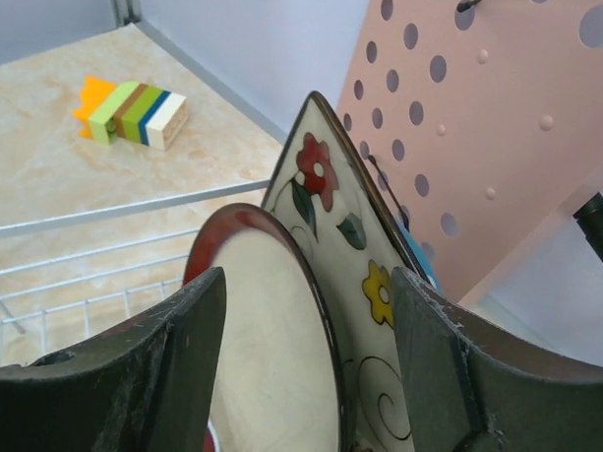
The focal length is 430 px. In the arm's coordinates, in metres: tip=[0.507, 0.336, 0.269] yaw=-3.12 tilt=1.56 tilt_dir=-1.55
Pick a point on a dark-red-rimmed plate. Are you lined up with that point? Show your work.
Dark-red-rimmed plate: at (278, 412)
Where the gripper would land if lowered vertically: (267, 394)
Gap right in the image ~ 0.007 m
Gap up in the image ~ -0.009 m
Image right, in the arm's axes = (cos(yaw), sin(yaw)) = (cos(-3.12), sin(-3.12)) = (-1.000, -0.022)
Image up, in the arm's axes = (-sin(yaw), cos(yaw)) = (0.022, -1.000)
Move = gap right * image right + gap up * image up = 0.007 * (-1.000, -0.022) + (-0.009) * (0.022, -1.000) = (-0.007, 0.009) m
New position = tip + move = (0.507, 0.336) + (-0.007, 0.009) = (0.500, 0.345) m
Length of the move = sqrt((-0.007)**2 + 0.009**2) = 0.011 m
Lined up (within 0.02 m)? 0.011 < 0.02, so yes
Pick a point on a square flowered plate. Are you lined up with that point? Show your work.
Square flowered plate: at (325, 201)
Where the gripper would land if lowered vertically: (267, 394)
Gap right in the image ~ 0.017 m
Gap up in the image ~ 0.081 m
Image right, in the arm's axes = (cos(yaw), sin(yaw)) = (cos(-3.12), sin(-3.12)) = (-1.000, -0.022)
Image up, in the arm's axes = (-sin(yaw), cos(yaw)) = (0.022, -1.000)
Move = gap right * image right + gap up * image up = 0.017 * (-1.000, -0.022) + 0.081 * (0.022, -1.000) = (-0.015, -0.081) m
New position = tip + move = (0.507, 0.336) + (-0.015, -0.081) = (0.492, 0.255) m
Length of the move = sqrt((-0.015)**2 + (-0.081)**2) = 0.082 m
Lined up (within 0.02 m)? 0.082 >= 0.02, so no
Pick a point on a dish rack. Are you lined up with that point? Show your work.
Dish rack: at (0, 333)
Where the gripper would land if lowered vertically: (267, 394)
Gap right in the image ~ -0.208 m
Gap up in the image ~ 0.067 m
Image right, in the arm's axes = (cos(yaw), sin(yaw)) = (cos(-3.12), sin(-3.12)) = (-1.000, -0.022)
Image up, in the arm's axes = (-sin(yaw), cos(yaw)) = (0.022, -1.000)
Move = gap right * image right + gap up * image up = -0.208 * (-1.000, -0.022) + 0.067 * (0.022, -1.000) = (0.209, -0.062) m
New position = tip + move = (0.507, 0.336) + (0.209, -0.062) = (0.716, 0.274) m
Length of the move = sqrt(0.209**2 + (-0.062)**2) = 0.218 m
Lined up (within 0.02 m)? 0.218 >= 0.02, so no
